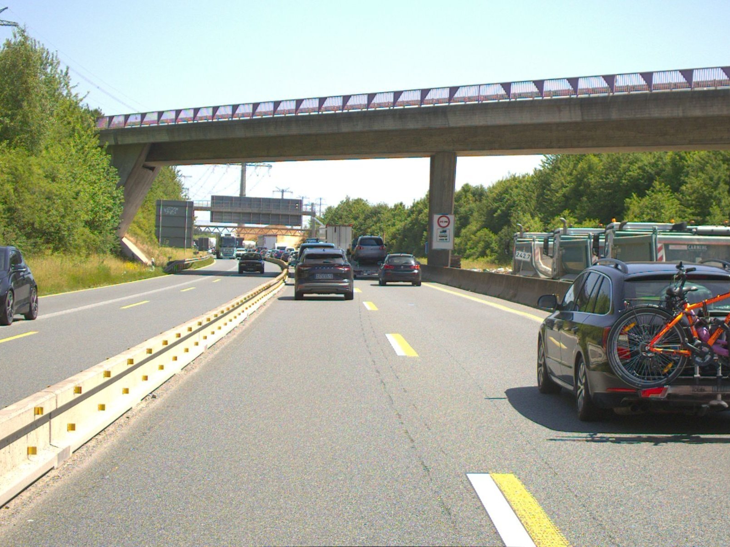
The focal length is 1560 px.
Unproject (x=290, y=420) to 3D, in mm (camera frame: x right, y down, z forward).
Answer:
(-653, 1290, 13768)

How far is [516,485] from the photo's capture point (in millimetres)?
10146

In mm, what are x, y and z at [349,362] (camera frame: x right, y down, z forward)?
(-204, 1188, 20988)

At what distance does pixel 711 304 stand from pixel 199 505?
4747 mm

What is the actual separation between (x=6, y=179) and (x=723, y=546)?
54.6 m

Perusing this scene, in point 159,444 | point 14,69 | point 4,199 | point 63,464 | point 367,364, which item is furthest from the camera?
point 14,69

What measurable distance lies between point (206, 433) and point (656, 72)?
2444 inches

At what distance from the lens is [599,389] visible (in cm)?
1380

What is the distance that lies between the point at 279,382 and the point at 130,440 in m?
5.44

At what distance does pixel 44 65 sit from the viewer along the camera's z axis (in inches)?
2748

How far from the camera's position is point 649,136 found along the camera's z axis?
3042 inches

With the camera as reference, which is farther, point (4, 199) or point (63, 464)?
point (4, 199)

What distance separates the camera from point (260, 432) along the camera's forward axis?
12967 millimetres

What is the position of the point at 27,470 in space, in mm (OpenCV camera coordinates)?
(-2083, 1210, 9667)

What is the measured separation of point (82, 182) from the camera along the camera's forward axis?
76.5 m

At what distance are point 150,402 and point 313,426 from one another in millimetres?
2127

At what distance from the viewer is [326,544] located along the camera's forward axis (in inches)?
318

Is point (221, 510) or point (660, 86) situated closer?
point (221, 510)

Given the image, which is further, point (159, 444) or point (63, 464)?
point (159, 444)

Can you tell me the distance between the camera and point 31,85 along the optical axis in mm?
69861

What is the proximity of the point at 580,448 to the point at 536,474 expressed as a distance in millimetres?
1583

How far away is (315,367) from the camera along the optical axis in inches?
794

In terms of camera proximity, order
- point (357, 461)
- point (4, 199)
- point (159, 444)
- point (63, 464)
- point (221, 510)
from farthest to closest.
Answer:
point (4, 199) → point (159, 444) → point (357, 461) → point (63, 464) → point (221, 510)
